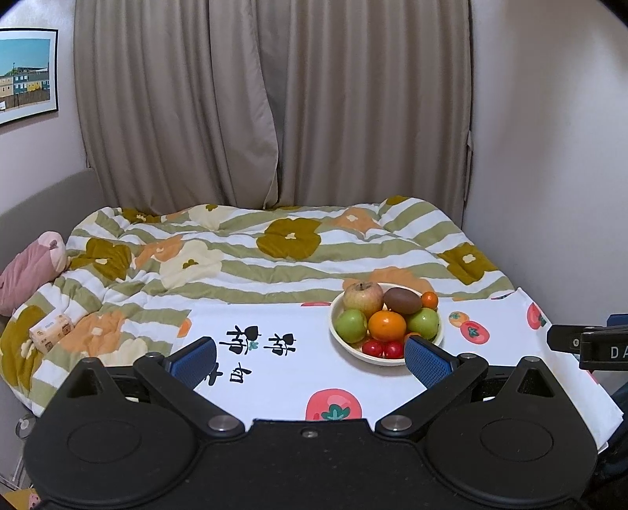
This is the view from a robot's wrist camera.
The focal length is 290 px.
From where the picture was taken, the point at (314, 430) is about 61 mm away.
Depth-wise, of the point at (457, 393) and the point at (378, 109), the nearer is the point at (457, 393).
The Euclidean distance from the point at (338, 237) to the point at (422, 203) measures 469 mm.
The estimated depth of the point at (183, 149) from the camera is 1300 mm.
